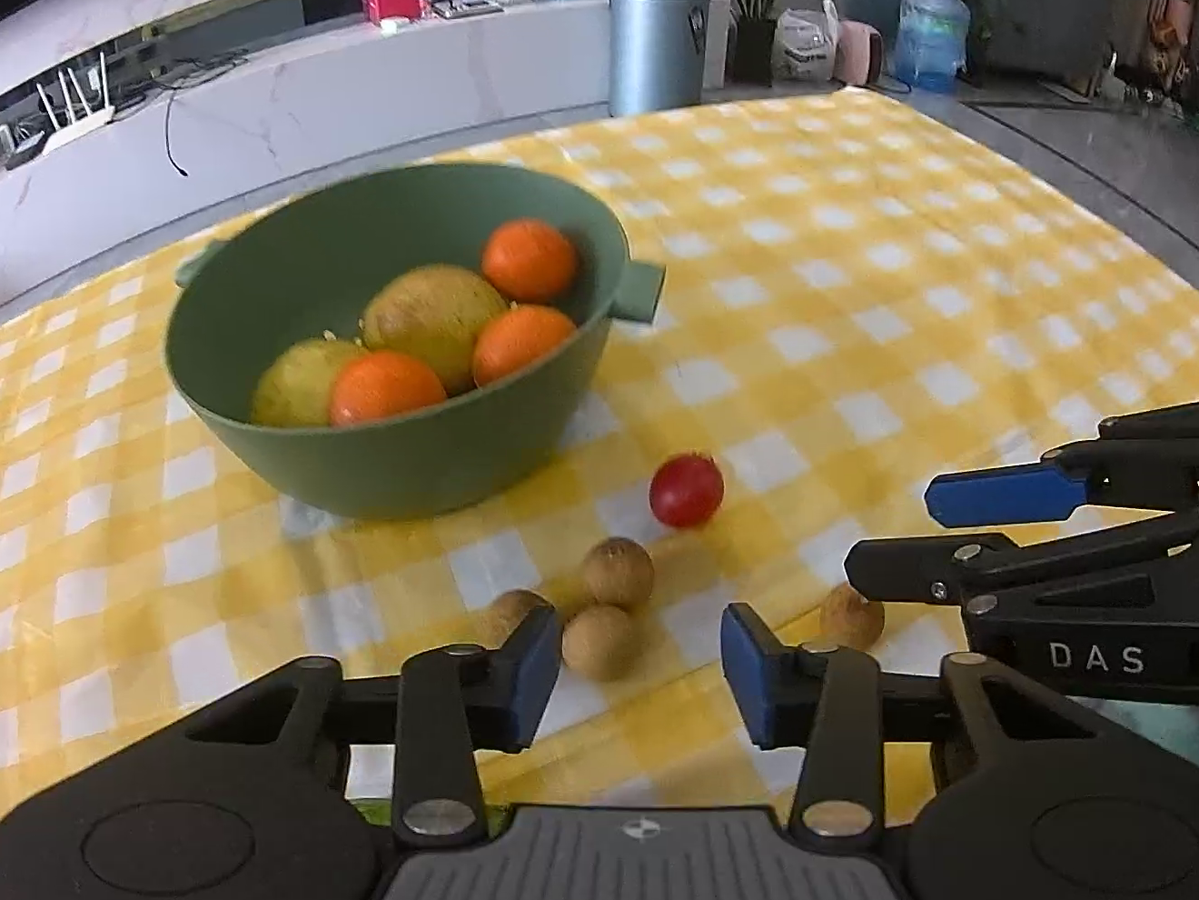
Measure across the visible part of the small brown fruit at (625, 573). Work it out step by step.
Actual span ≈ 2.6 cm
Edges: (581, 564), (654, 579)
Span in pixels = sqrt((654 - 581)^2 + (579 - 564)^2) = 75 px
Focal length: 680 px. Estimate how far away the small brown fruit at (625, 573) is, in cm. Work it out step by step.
Distance from the camera = focal length * actual span / span in pixels = 680 * 2.6 / 75 = 23.6 cm
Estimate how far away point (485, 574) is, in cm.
25.1
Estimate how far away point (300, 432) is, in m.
0.19
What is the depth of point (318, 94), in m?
1.30
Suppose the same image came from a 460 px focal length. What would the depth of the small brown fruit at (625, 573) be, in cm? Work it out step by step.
Distance from the camera = focal length * actual span / span in pixels = 460 * 2.6 / 75 = 15.9 cm
